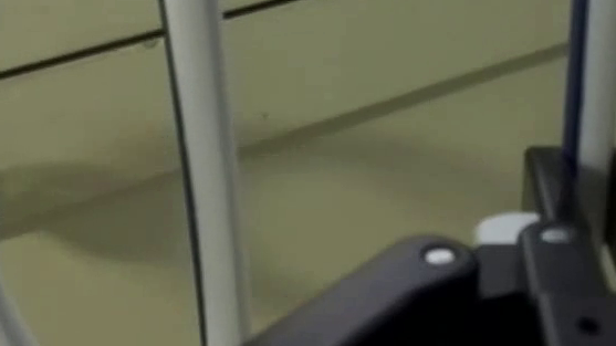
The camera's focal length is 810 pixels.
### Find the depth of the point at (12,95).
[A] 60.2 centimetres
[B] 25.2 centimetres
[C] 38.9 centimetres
[B] 25.2 centimetres

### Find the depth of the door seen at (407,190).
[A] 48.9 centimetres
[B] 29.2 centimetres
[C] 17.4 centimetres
[B] 29.2 centimetres

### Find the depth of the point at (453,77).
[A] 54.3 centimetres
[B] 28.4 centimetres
[B] 28.4 centimetres

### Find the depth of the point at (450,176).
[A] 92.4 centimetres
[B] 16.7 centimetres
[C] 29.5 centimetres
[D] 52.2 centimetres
[C] 29.5 centimetres

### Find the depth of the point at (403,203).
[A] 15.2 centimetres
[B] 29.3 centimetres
[B] 29.3 centimetres

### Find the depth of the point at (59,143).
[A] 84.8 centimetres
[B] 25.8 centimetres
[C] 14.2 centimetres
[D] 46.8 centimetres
[B] 25.8 centimetres

